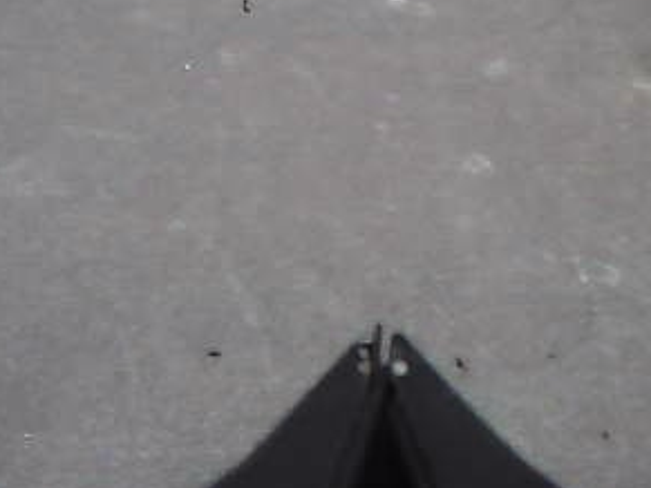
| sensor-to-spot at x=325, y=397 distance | 11.2 cm |
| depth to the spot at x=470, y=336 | 30.8 cm |
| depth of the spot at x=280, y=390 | 28.8 cm |
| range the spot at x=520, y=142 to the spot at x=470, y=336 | 12.0 cm |
